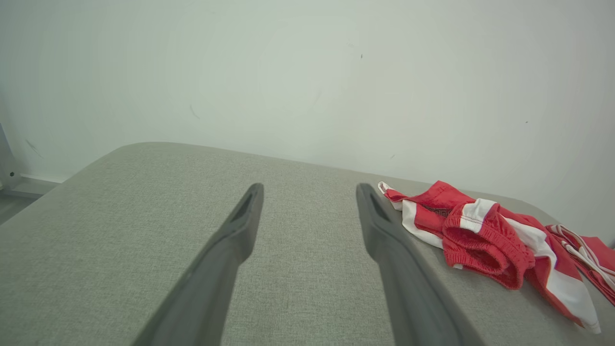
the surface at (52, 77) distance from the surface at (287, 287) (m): 0.750
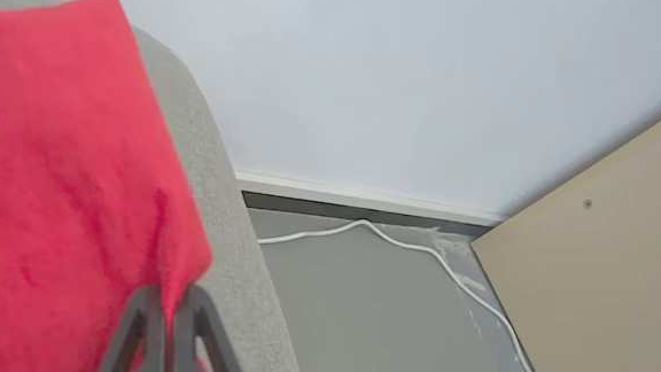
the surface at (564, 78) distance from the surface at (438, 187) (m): 0.219
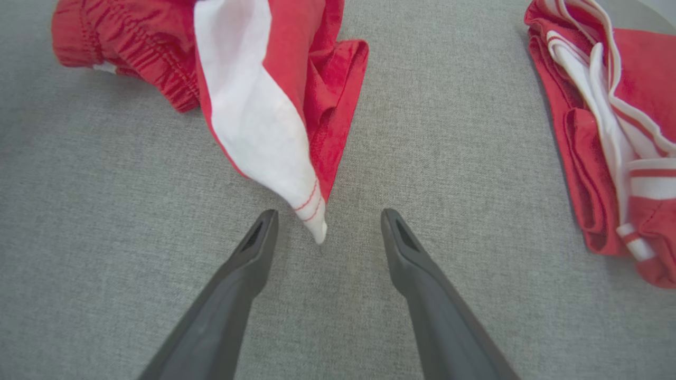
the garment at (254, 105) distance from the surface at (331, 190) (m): 0.059
